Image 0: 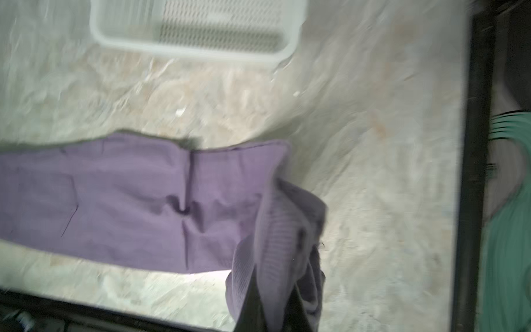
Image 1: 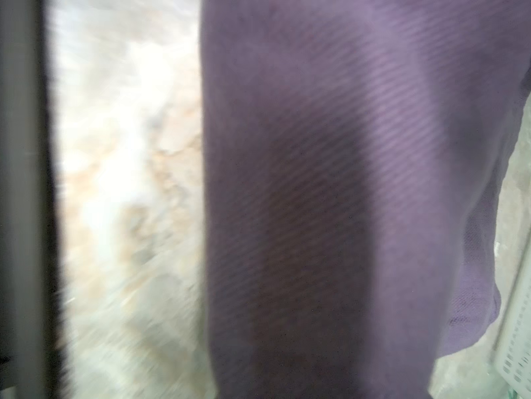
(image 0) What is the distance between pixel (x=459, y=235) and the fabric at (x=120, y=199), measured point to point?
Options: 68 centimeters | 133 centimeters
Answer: 68 centimeters
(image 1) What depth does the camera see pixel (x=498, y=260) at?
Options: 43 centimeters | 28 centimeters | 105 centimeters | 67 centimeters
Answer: 28 centimeters
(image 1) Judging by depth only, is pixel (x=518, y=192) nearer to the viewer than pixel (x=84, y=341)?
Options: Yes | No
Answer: No
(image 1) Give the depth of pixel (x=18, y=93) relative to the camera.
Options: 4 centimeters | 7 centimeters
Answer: 7 centimeters
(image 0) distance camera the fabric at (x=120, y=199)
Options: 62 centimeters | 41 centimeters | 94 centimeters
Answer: 41 centimeters
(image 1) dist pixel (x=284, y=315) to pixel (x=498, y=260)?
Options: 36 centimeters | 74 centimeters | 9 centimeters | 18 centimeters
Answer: 36 centimeters
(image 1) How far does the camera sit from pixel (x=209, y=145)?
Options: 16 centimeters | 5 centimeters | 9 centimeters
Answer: 9 centimeters
